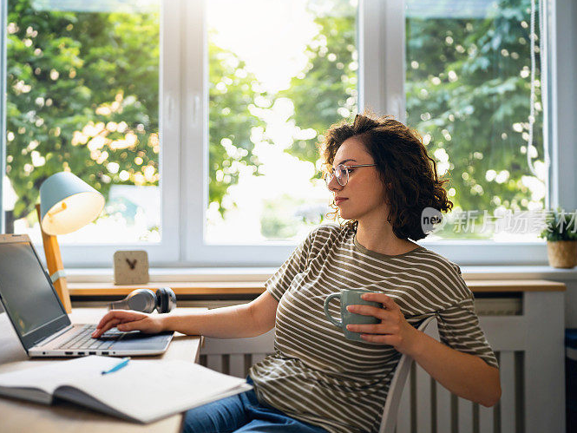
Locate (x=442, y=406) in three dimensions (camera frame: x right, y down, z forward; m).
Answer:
(0.57, 0.70, 1.80)

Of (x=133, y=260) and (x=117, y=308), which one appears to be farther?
(x=133, y=260)

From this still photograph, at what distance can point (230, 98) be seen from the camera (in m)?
2.04

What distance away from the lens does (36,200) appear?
77.5 inches

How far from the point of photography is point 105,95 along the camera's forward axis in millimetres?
1997

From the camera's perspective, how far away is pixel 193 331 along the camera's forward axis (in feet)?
4.06

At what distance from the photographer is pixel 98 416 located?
2.13 ft

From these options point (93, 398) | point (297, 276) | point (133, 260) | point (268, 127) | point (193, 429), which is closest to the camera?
point (93, 398)

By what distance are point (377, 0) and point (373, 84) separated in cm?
36

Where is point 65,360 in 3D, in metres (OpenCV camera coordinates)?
(-0.45, 0.29, 0.94)

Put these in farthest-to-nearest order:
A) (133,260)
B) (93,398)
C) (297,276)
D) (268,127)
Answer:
(268,127) → (133,260) → (297,276) → (93,398)

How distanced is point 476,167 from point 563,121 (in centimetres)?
42

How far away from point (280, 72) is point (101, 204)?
0.96 m

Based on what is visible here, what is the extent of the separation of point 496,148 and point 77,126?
5.92ft

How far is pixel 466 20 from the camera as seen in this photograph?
2161 millimetres

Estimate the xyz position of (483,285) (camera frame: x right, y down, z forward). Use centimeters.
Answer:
(70, 25, 176)

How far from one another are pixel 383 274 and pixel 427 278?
0.33ft

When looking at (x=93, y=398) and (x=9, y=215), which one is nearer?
(x=93, y=398)

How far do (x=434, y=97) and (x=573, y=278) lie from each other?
0.92 metres

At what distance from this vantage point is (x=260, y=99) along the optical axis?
6.72 feet

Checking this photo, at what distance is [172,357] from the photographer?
100 cm

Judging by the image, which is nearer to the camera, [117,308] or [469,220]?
[117,308]

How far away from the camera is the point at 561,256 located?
1.96 m
